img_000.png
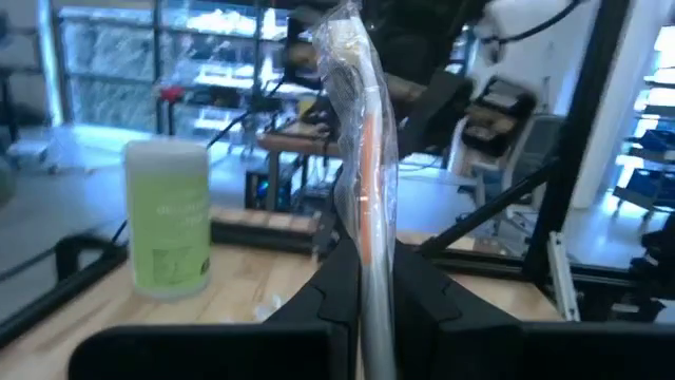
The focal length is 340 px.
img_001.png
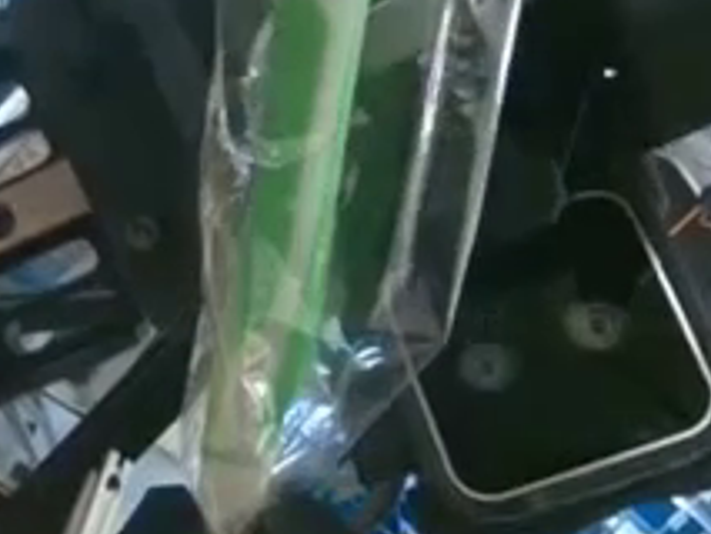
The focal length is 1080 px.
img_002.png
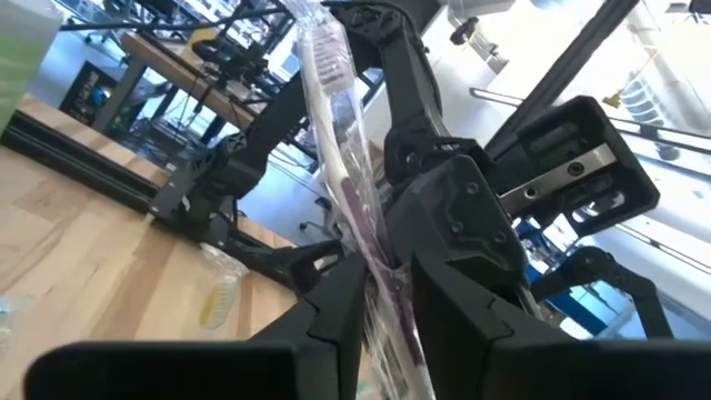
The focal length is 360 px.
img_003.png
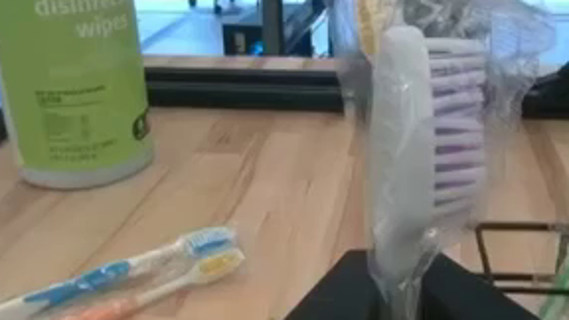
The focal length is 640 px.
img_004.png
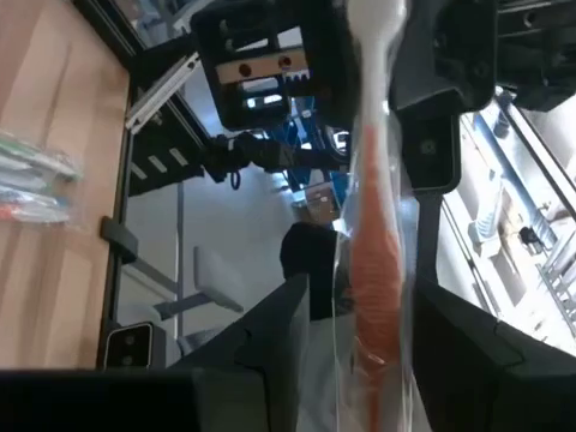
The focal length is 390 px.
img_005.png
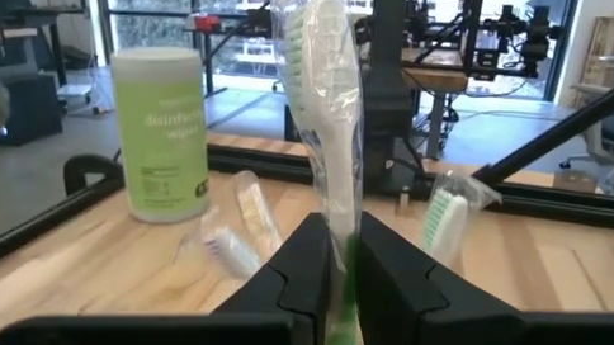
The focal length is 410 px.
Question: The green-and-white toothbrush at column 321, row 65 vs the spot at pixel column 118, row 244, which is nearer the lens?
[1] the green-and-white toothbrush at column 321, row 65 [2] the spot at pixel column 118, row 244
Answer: 1

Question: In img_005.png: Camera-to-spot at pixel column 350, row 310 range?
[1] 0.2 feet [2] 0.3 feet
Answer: 2

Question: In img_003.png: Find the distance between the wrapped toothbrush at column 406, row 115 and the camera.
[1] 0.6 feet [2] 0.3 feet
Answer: 2

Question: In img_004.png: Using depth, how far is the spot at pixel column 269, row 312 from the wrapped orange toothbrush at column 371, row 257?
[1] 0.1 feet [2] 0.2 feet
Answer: 1

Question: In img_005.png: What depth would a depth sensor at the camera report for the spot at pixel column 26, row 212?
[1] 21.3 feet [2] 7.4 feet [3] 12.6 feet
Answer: 2

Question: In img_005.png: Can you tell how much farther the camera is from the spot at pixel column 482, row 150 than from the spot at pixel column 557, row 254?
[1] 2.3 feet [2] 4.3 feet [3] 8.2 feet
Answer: 3

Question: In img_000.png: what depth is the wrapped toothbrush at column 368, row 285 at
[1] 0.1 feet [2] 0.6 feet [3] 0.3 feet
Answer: 3

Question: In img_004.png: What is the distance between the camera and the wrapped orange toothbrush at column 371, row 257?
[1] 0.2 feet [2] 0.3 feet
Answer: 2

